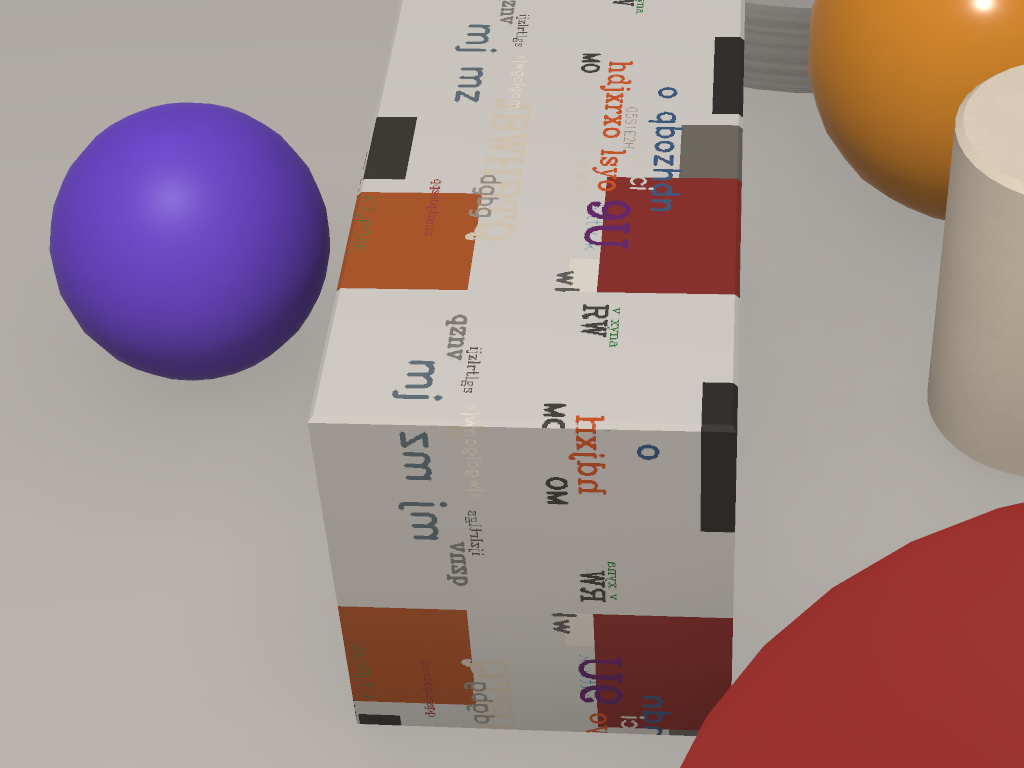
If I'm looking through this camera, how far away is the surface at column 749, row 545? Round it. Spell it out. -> Seventeen inches
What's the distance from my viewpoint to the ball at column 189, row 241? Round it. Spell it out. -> Seventeen inches
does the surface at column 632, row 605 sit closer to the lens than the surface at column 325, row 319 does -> Yes
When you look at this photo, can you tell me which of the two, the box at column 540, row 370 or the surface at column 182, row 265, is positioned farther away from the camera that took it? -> The surface at column 182, row 265
